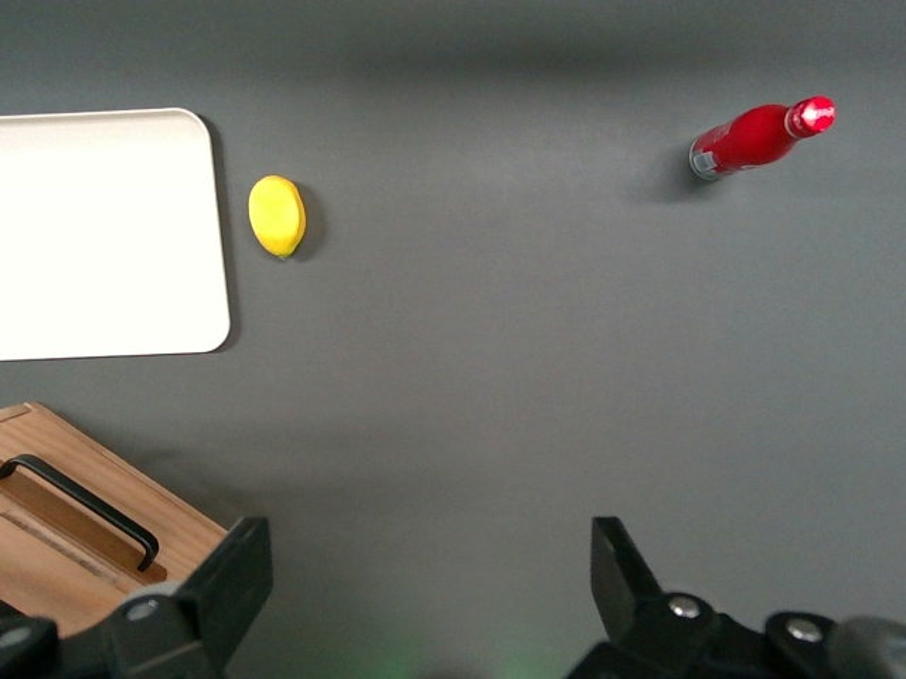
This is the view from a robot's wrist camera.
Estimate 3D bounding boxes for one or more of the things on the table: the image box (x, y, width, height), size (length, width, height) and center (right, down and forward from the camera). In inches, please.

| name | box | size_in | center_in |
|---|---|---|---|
| red bottle | [689, 96, 146, 85] | [1.9, 1.5, 7.6] | [10.7, -7.2, 20.0] |

